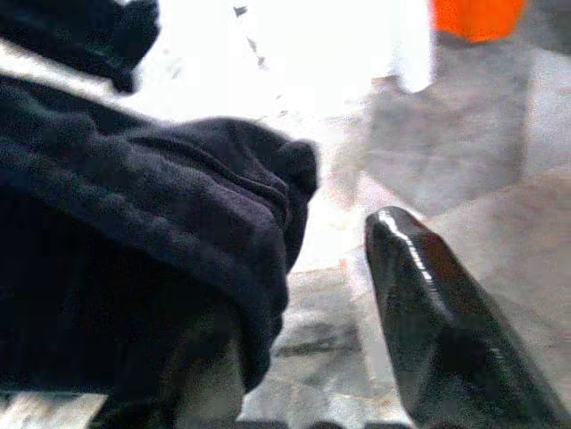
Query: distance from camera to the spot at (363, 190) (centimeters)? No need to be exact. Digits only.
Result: 77
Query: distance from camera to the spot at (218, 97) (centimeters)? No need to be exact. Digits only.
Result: 100
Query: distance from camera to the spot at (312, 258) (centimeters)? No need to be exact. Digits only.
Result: 74
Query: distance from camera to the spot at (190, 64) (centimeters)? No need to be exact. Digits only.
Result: 110
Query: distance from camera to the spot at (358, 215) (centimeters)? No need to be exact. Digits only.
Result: 75
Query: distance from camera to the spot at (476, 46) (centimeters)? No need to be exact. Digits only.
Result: 84
